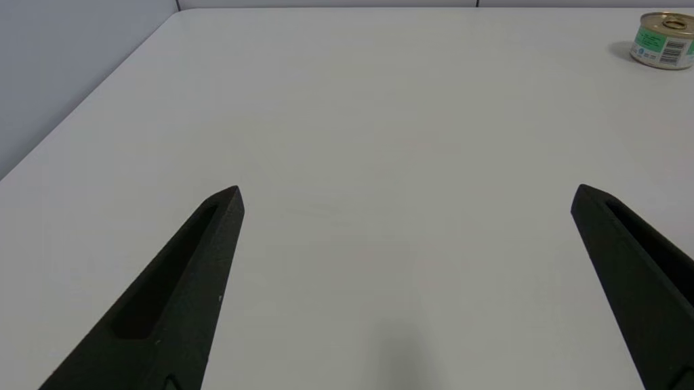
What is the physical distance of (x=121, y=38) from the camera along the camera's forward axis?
0.461m

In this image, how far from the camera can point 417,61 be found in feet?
1.468

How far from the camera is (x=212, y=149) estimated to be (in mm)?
331

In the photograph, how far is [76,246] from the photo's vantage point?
0.258 meters

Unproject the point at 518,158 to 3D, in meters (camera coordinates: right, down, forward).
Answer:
(0.125, -0.027, 0.309)

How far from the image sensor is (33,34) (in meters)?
0.349

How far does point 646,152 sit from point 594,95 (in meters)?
0.090

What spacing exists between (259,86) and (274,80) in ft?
0.057

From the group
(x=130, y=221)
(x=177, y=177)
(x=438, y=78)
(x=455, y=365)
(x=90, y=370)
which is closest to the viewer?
(x=90, y=370)

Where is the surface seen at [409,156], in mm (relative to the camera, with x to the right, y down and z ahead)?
(45, -27, 315)

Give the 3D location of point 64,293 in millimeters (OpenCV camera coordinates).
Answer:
(-144, 51, 231)

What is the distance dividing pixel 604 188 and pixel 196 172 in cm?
27.6

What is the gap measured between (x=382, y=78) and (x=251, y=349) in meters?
0.294

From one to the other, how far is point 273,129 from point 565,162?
220mm

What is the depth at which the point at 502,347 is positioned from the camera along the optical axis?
0.633 ft

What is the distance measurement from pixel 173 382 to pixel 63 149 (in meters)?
0.321

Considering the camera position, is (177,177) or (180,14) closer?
(177,177)

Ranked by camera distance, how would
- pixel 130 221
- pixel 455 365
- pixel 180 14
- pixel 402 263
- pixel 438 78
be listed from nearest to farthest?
pixel 455 365, pixel 402 263, pixel 130 221, pixel 438 78, pixel 180 14

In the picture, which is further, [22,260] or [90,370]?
[22,260]

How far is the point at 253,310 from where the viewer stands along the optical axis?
0.217 meters

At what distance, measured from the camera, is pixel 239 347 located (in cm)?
20.2

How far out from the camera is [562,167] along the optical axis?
299mm

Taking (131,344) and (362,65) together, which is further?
(362,65)
